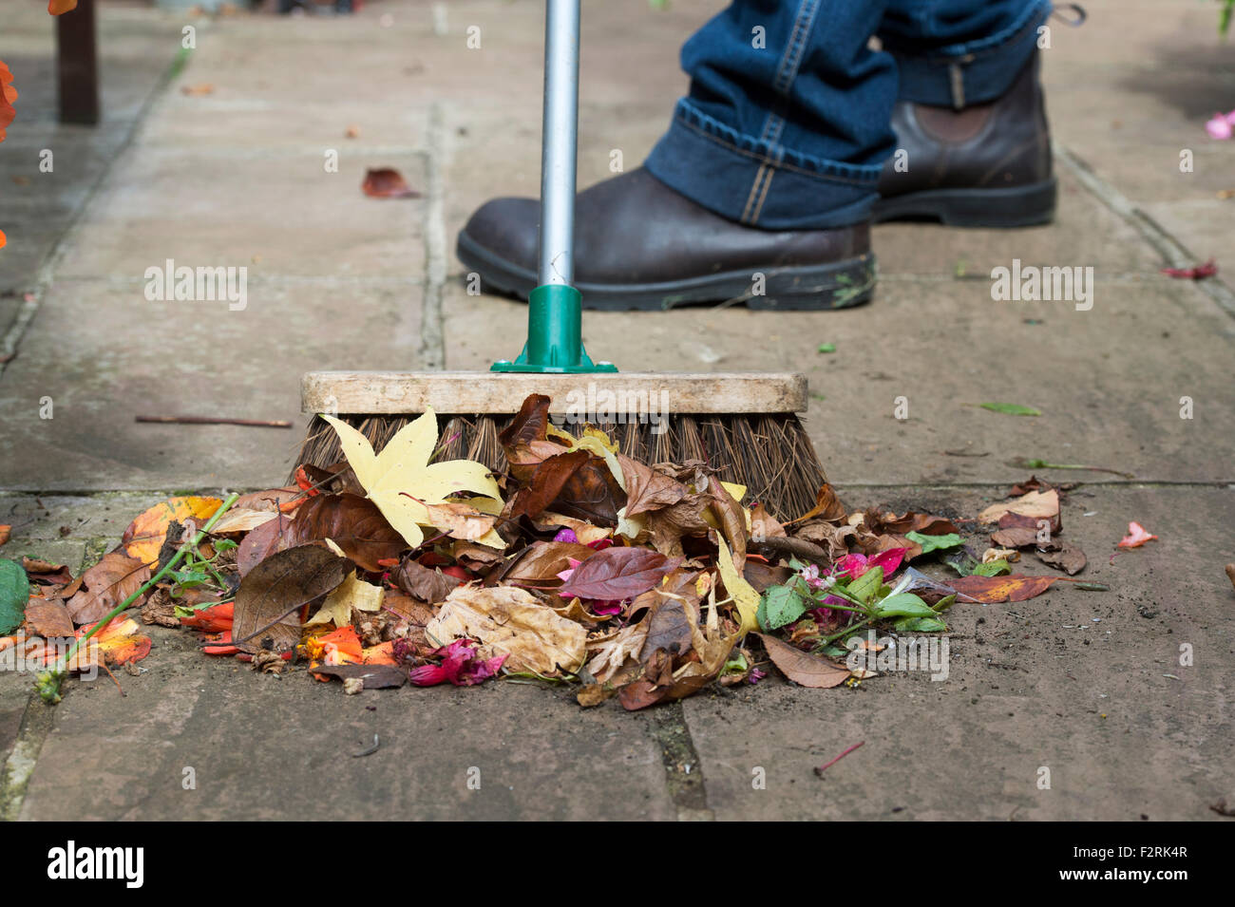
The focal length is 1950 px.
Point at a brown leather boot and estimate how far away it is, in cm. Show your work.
Position in the image: (671, 254)
Edges: (460, 235), (871, 272)
Apparent size = √((871 - 460)² + (272 - 235)²) = 413 px
Actual size ≈ 30.6 cm
Distance = focal length · actual size / apparent size = 1950 · 30.6 / 413 = 144.5 cm
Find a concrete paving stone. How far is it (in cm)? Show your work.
Position in the image: (322, 746)
Edges: (46, 742), (658, 762)
Apparent size = √((658 - 46)² + (762 - 742)²) = 612 px
Actual size ≈ 29.5 cm
Distance = focal length · actual size / apparent size = 1950 · 29.5 / 612 = 94.0 cm
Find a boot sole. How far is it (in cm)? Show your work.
Position in the image: (696, 289)
Edges: (460, 259), (871, 292)
Apparent size = √((871 - 460)² + (292 - 259)²) = 412 px
Actual size ≈ 30.8 cm
Distance = focal length · actual size / apparent size = 1950 · 30.8 / 412 = 145.8 cm
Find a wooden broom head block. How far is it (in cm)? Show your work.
Position in the image: (552, 387)
Edges: (300, 390), (804, 394)
Apparent size = √((804 - 300)² + (394 - 390)²) = 504 px
Actual size ≈ 28.1 cm
Distance = focal length · actual size / apparent size = 1950 · 28.1 / 504 = 108.7 cm
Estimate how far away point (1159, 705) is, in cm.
98.3
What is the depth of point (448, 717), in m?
0.97
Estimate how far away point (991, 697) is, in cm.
98.8
